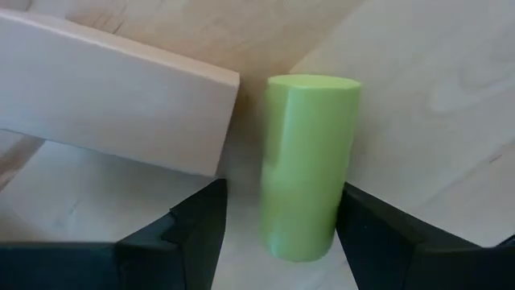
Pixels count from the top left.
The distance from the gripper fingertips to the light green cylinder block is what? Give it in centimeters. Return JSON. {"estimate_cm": 3.1}
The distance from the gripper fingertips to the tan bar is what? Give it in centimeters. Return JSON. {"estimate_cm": 7.0}
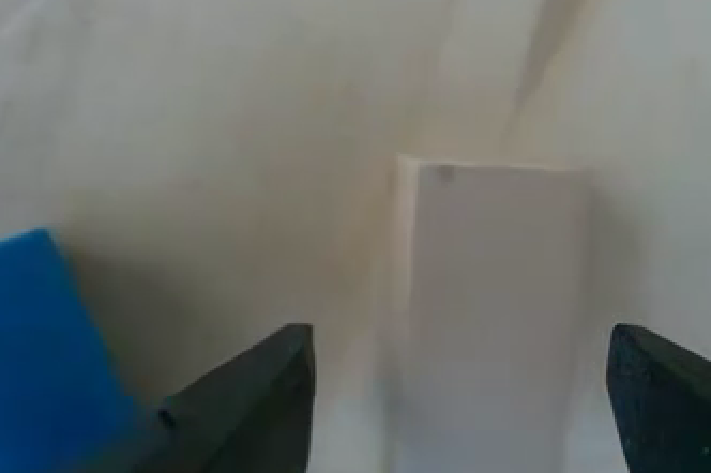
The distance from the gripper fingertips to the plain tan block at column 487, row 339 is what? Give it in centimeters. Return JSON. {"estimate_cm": 1.1}
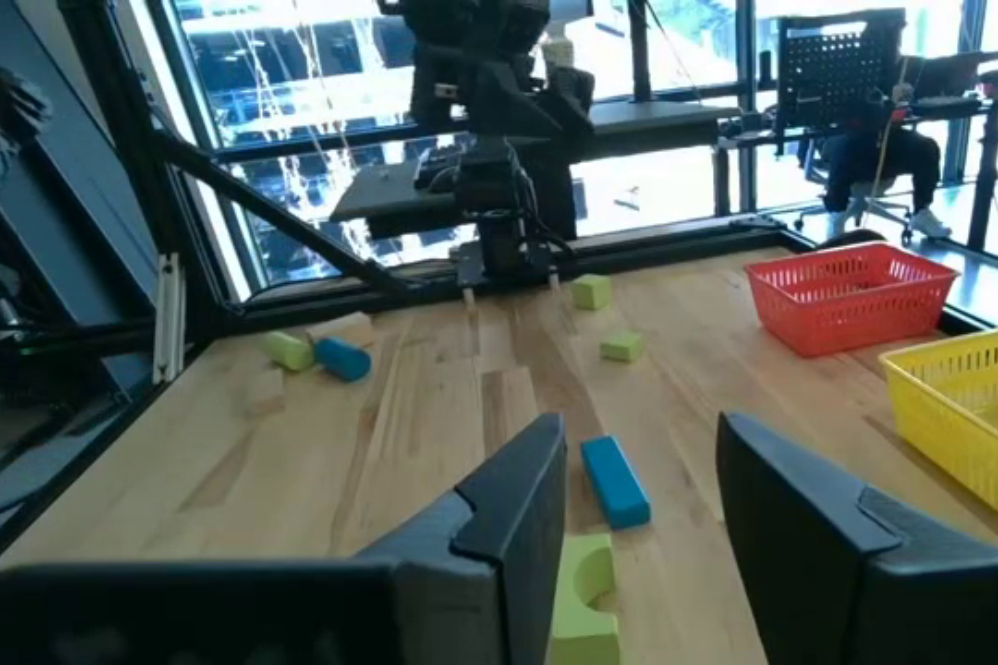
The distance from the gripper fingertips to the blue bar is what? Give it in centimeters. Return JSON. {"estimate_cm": 26.2}
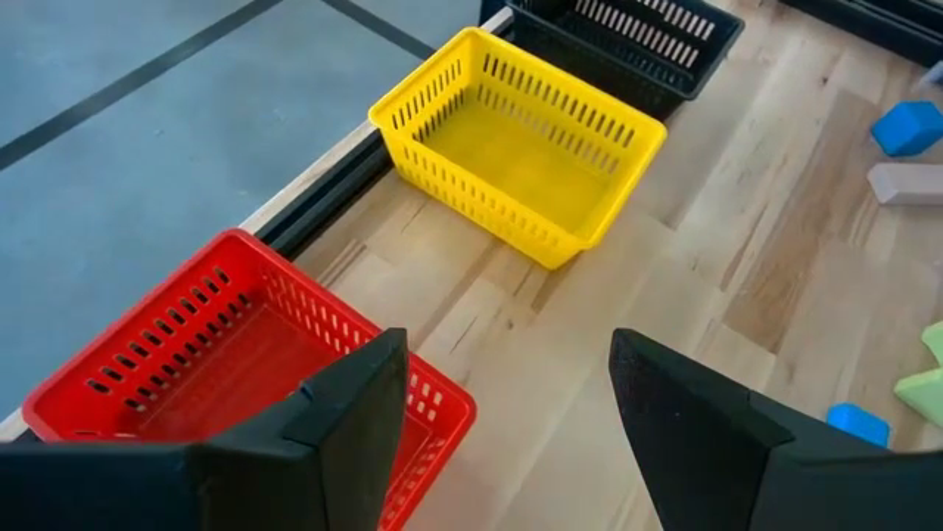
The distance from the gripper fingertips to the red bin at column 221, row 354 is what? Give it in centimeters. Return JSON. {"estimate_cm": 21.3}
